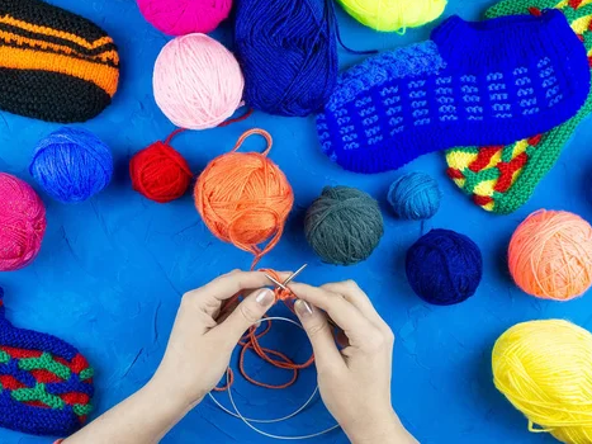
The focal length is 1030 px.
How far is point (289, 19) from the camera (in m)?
0.84
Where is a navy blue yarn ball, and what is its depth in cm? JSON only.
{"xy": [284, 36], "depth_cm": 84.6}
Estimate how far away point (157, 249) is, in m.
0.90
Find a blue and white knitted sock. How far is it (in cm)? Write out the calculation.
Location: (456, 91)
Endpoints: (317, 132), (583, 53)
Apparent span = √((583 − 317)² + (132 − 53)²) = 277 px
Real span ≈ 24.3 cm
Distance = focal length × real span ÷ apparent span = 1030 × 24.3 ÷ 277 = 90.4 cm
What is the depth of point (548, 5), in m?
0.90
